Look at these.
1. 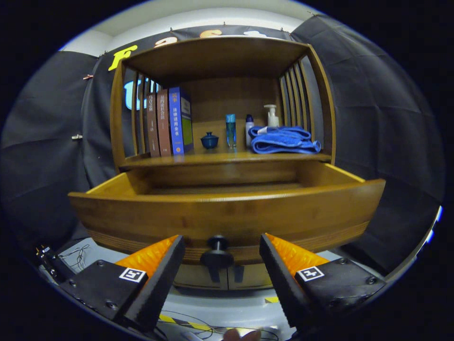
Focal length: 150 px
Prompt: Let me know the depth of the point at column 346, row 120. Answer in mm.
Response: 662 millimeters

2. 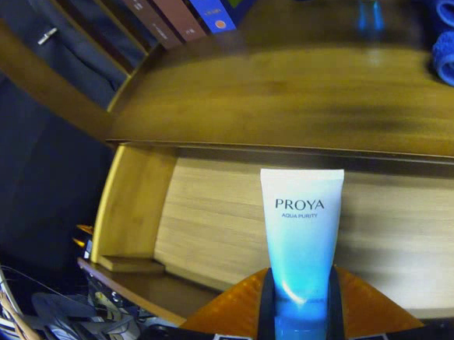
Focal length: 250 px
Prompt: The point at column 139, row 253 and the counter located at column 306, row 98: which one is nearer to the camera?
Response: the counter located at column 306, row 98

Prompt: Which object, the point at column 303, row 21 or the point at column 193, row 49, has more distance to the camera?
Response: the point at column 193, row 49

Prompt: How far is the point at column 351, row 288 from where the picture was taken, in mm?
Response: 98 millimeters

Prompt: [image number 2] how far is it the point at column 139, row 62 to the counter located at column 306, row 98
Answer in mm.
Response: 261 millimeters

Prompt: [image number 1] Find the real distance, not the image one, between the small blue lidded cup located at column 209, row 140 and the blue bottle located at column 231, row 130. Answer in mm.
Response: 88 millimeters

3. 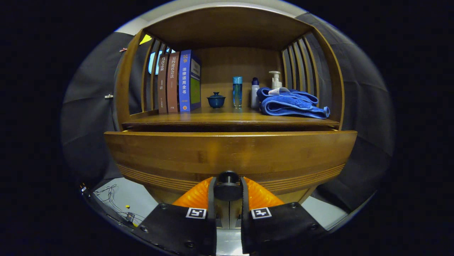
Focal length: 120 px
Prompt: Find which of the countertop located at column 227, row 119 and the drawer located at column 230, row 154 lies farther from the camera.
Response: the countertop

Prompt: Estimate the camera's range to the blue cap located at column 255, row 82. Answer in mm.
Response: 398 millimeters

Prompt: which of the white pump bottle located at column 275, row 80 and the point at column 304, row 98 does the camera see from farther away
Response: the white pump bottle located at column 275, row 80

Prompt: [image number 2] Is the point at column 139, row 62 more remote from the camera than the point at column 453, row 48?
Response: yep

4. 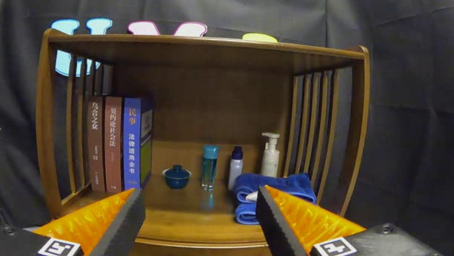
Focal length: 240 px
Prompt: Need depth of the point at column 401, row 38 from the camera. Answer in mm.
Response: 725 millimeters

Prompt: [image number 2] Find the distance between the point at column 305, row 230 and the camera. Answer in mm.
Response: 111 millimeters

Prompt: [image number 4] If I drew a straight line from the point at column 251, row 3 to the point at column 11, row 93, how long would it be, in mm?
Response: 1336 millimeters

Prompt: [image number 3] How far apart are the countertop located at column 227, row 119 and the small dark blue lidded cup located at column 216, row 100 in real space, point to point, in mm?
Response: 234 millimeters

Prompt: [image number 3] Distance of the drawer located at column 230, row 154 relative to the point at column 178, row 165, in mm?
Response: 75 millimeters

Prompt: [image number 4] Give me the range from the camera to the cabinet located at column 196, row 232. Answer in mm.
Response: 419 millimeters

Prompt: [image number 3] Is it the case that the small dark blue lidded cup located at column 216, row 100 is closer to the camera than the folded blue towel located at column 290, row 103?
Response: nope

